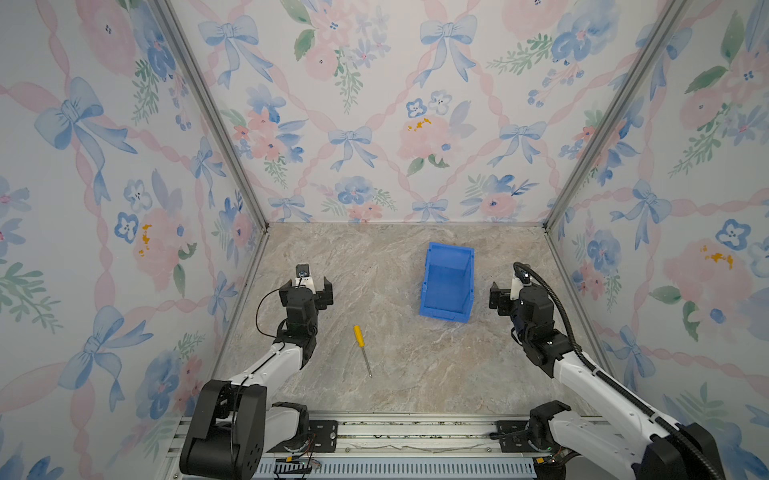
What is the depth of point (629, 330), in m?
0.85
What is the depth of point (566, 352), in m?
0.58
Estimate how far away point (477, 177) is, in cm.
109.4
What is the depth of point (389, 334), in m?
0.93
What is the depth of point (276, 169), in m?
1.07
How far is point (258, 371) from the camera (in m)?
0.51
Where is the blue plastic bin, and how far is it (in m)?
(449, 275), 1.064 m
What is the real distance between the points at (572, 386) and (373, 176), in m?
0.85
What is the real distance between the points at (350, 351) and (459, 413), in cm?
34.6
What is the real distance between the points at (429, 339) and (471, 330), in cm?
13.9
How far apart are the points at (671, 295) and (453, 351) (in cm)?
55.2
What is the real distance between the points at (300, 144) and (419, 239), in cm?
54.9
